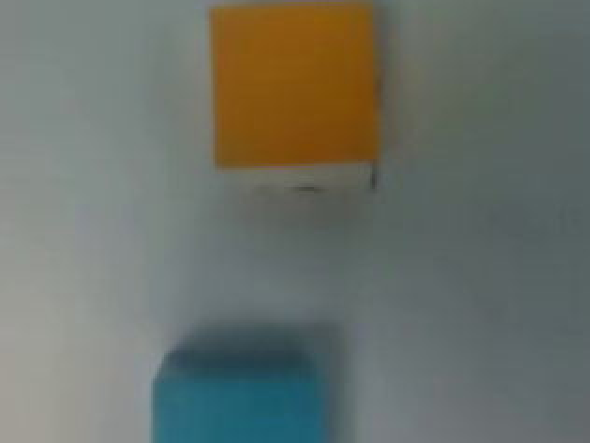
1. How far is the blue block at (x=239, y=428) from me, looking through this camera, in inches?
roughly 10.6 in
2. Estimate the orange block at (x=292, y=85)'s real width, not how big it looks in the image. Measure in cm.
roughly 4.1 cm
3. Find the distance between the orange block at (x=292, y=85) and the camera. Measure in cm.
roughly 27.6 cm
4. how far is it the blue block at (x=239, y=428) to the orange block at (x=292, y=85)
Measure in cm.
roughly 8.2 cm
